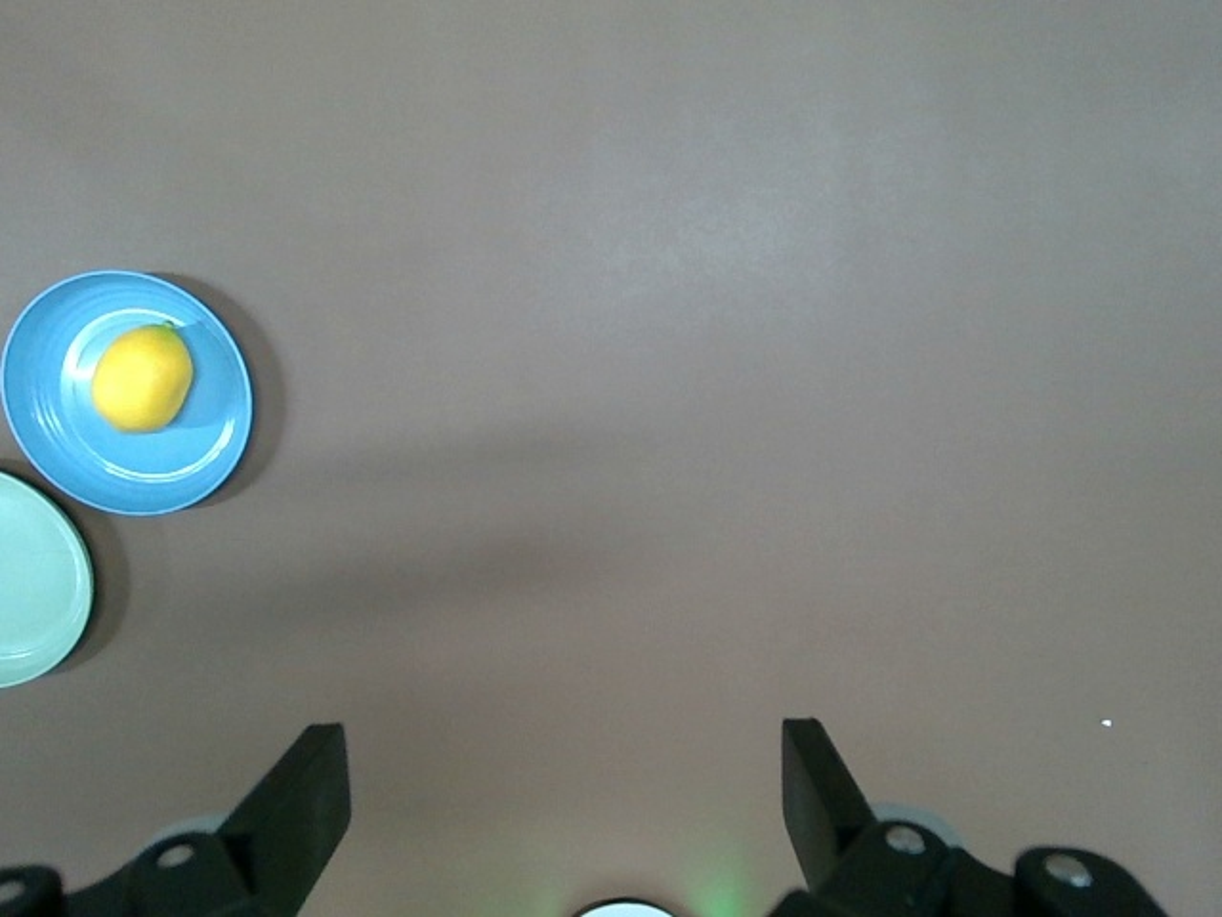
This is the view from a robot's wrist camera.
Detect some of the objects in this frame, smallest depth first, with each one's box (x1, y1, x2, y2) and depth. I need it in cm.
- yellow lemon: [92, 323, 193, 432]; 55.2 cm
- blue plate: [0, 271, 252, 516]; 59.2 cm
- mint green plate: [0, 474, 94, 688]; 63.1 cm

